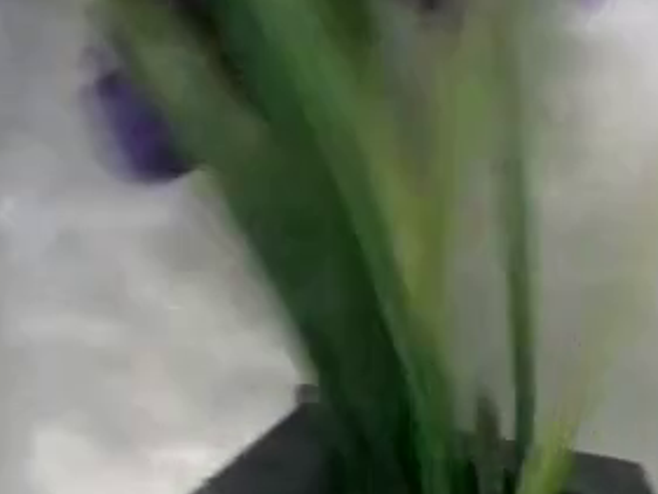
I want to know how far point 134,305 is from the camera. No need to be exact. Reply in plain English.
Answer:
That's 110 mm.
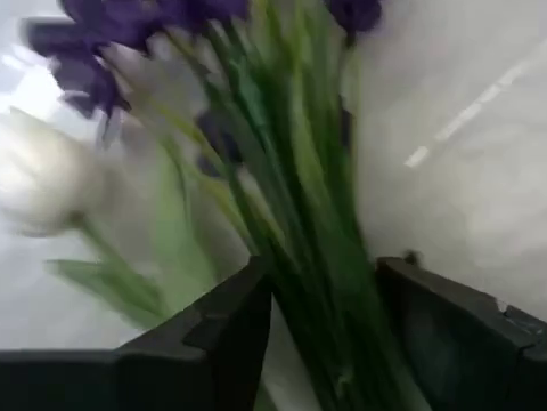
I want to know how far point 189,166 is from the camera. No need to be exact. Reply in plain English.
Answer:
That's 119 mm.
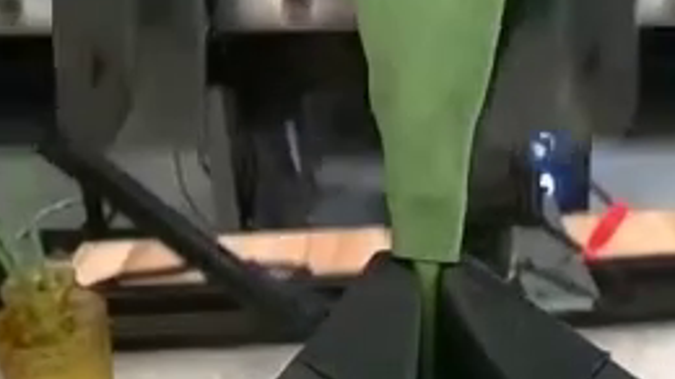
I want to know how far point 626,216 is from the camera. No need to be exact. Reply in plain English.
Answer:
That's 763 mm.
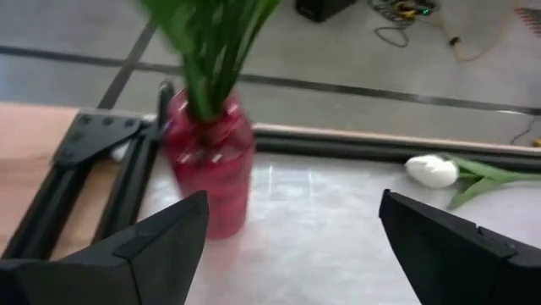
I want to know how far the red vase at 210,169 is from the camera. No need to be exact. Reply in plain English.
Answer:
That's 143 mm.
